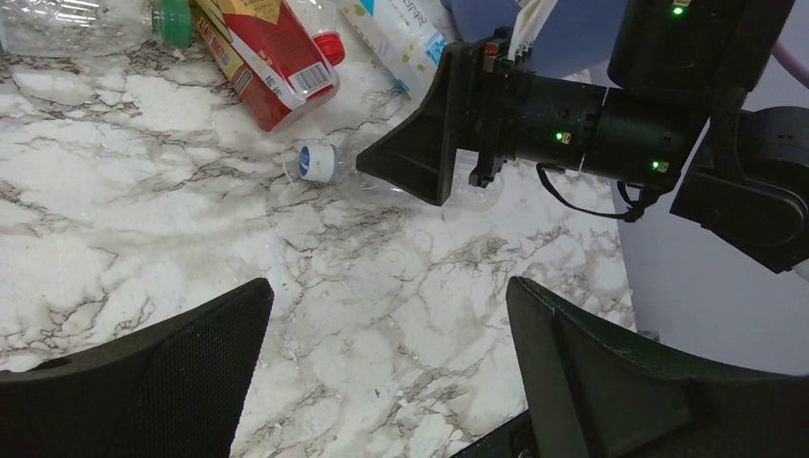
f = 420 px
- I'm wondering whether the white cap at (316, 156) is less wide than 10mm. (Y/N)
- N.
- Is the round blue plastic bin at (574, 42) nearer to the camera than the white cap at (316, 156), or the other way round? Answer in a sentence.
- Comparing the white cap at (316, 156) and the round blue plastic bin at (574, 42), the smaller distance from the camera belongs to the white cap.
- Please report the distance between the lens and the bottle at (54, 28). Answer in a sentence.
- From where the picture was taken, the bottle at (54, 28) is about 273mm away.
